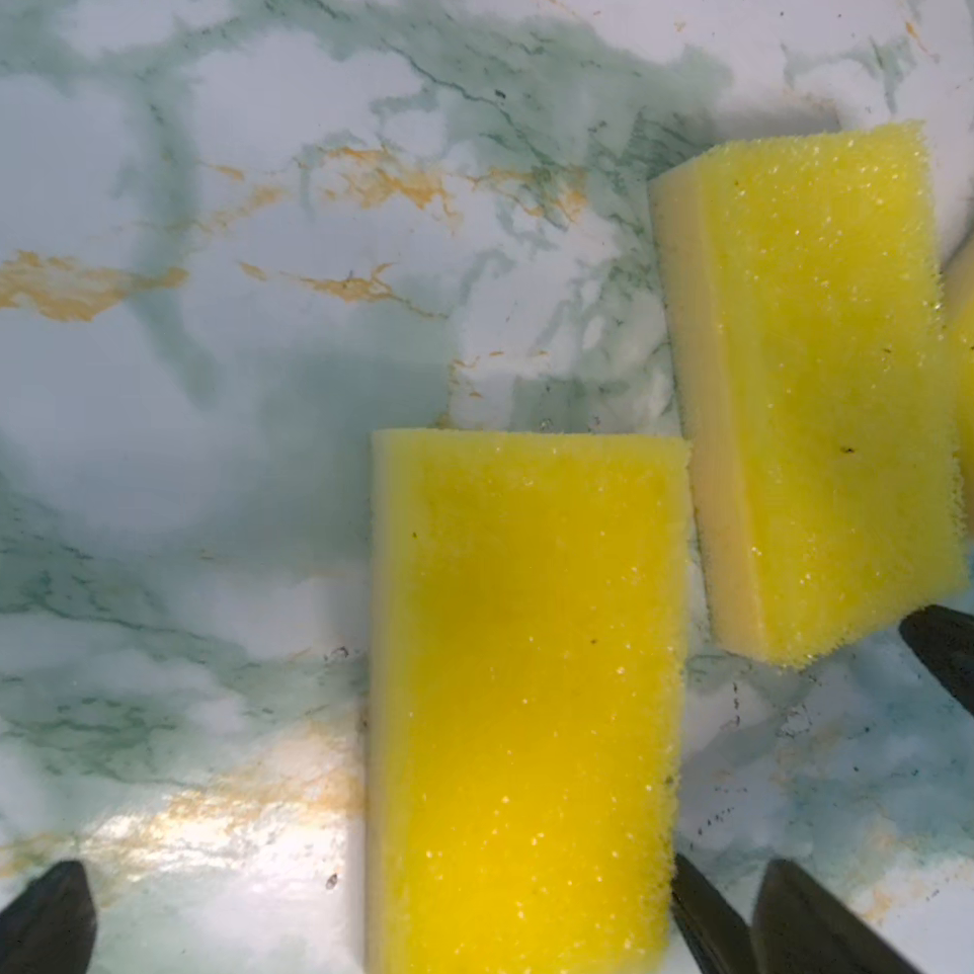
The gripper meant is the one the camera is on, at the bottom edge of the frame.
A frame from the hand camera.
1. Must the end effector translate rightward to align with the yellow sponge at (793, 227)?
Yes
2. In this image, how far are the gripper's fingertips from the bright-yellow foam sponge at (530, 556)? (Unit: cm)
Roughly 6.3 cm
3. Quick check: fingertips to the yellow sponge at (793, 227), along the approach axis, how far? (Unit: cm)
Roughly 10.4 cm
